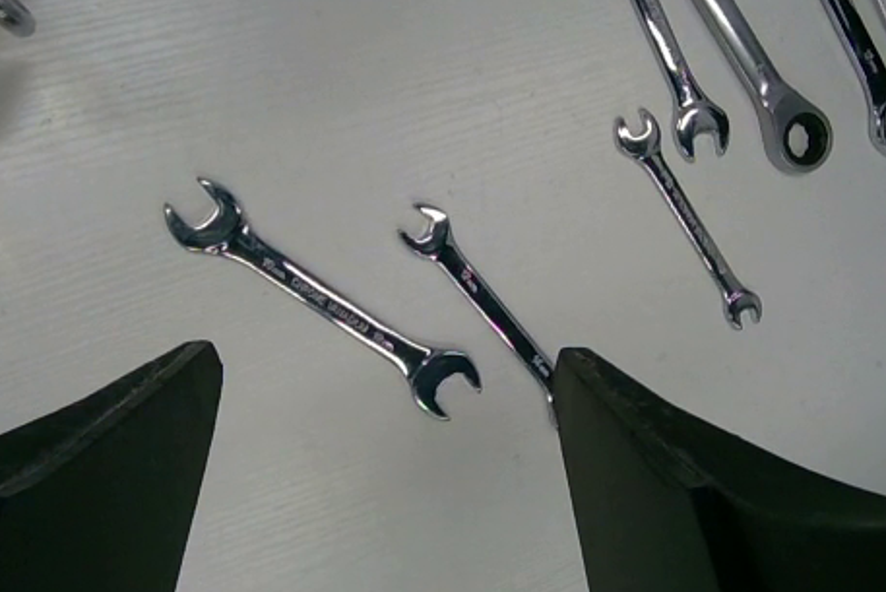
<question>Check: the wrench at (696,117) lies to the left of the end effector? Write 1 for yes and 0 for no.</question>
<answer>0</answer>
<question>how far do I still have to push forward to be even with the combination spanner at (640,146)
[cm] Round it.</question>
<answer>22</answer>
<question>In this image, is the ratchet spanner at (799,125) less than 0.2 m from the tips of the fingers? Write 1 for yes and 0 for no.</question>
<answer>0</answer>
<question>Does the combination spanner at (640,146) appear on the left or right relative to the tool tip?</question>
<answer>right</answer>
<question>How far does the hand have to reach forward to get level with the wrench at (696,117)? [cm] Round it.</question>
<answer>23</answer>
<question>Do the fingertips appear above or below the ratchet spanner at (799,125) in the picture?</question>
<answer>below</answer>
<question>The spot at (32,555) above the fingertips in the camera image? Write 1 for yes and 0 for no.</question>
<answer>0</answer>
